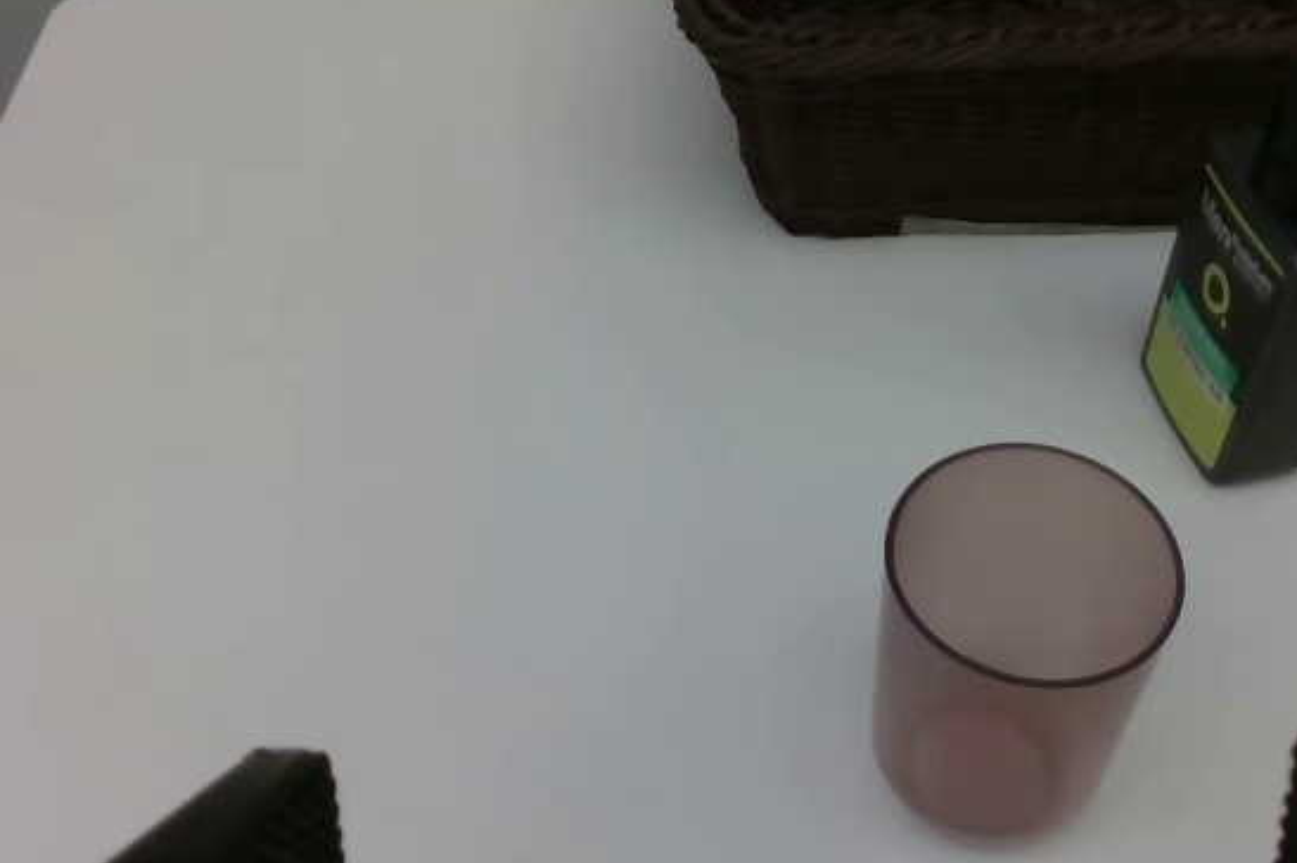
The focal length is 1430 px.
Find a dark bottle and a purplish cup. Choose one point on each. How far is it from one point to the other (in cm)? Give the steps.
Dark bottle: at (1267, 321), depth: about 40.7 cm
Purplish cup: at (1032, 636), depth: about 39.5 cm
Gap in the image plane: about 11.1 cm
Depth gap = 40.7 - 39.5 = 1.2 cm
Straight-line distance = sqrt(gap in the image plane^2 + depth gap^2) = sqrt(11.1^2 + 1.2^2) = 11.2 cm
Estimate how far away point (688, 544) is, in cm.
44.2
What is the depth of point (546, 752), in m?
0.394
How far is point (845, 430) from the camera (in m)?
0.475
